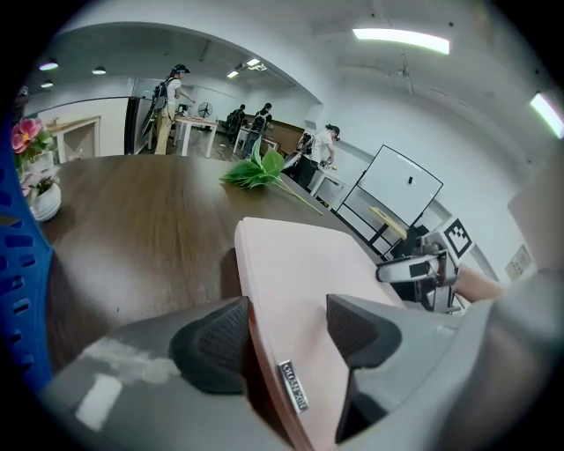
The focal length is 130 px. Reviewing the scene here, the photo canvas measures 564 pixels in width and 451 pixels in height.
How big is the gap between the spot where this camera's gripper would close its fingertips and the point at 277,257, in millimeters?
33

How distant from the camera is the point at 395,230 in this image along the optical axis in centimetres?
137.3

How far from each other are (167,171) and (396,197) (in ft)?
8.48

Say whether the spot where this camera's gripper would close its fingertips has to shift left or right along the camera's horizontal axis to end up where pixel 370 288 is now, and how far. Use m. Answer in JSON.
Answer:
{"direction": "right", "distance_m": 0.090}

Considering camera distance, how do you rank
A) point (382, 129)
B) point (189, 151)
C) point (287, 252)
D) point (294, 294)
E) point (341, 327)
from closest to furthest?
point (341, 327) < point (294, 294) < point (287, 252) < point (382, 129) < point (189, 151)

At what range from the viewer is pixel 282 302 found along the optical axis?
0.297 ft

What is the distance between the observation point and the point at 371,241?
1.79 metres

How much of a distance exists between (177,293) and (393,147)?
2.93 meters

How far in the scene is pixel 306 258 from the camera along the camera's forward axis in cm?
12.2

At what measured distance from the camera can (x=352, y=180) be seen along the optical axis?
7.808ft

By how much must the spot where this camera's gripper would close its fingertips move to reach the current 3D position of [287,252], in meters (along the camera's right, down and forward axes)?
(-0.006, -0.033, 0.009)

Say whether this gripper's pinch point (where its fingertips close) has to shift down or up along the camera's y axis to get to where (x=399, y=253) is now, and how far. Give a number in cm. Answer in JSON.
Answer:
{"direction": "down", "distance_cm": 32.6}

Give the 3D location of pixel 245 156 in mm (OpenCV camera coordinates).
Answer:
(-1140, -2074, 3378)

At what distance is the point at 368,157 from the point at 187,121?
313.9 centimetres

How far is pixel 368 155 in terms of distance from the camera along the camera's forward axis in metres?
2.06

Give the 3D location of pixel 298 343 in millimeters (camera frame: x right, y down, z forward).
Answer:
(8, 78, 74)

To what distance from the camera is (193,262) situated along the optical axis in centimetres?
13.1

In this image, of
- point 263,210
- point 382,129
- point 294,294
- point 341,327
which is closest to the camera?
point 341,327

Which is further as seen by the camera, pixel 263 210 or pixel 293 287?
pixel 263 210

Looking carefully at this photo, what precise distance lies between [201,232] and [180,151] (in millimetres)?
3293

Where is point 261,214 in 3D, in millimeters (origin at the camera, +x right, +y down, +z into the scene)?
(-48, -30, 257)

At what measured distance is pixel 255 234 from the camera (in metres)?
0.14

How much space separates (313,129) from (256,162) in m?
3.44

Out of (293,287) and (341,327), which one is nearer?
(341,327)

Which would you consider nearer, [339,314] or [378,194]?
[339,314]

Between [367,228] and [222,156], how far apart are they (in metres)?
3.61

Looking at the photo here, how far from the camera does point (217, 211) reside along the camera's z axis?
0.21 meters
